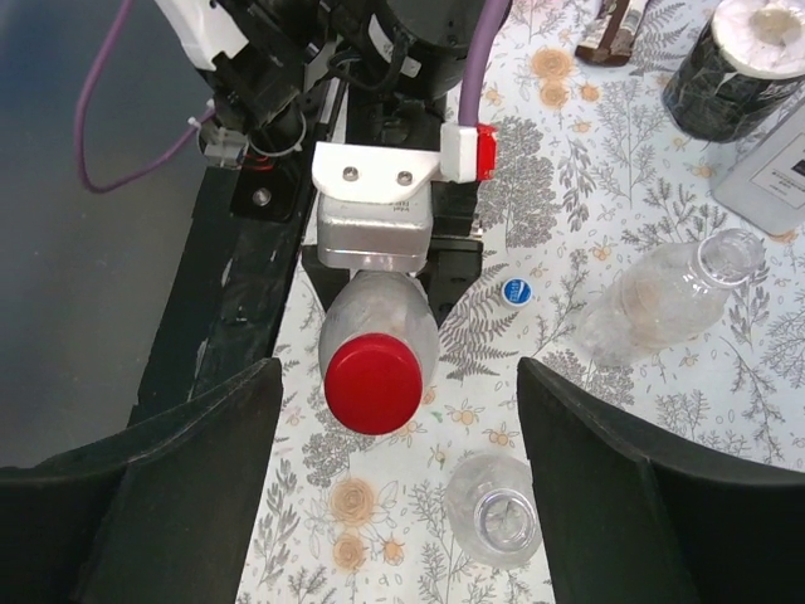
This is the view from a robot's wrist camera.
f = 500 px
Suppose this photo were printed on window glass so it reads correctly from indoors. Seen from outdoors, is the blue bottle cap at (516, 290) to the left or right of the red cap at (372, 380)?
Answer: Left.
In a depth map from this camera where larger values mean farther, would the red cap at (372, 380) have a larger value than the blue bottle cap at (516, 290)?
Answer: No.
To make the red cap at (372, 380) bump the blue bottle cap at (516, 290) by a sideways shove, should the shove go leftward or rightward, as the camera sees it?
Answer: Rightward.
